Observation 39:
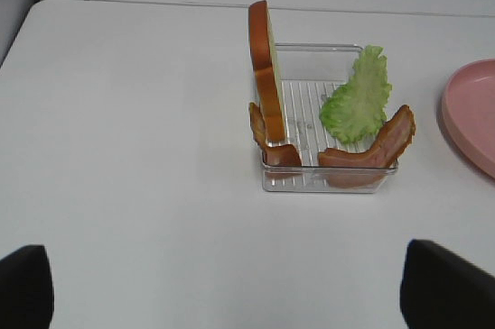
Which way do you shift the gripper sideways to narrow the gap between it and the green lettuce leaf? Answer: right
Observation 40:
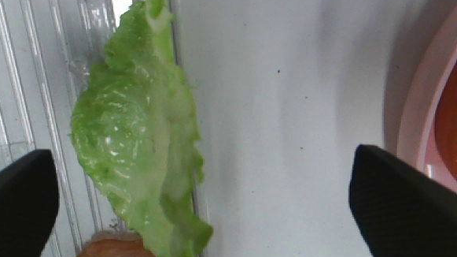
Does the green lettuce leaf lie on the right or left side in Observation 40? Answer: left
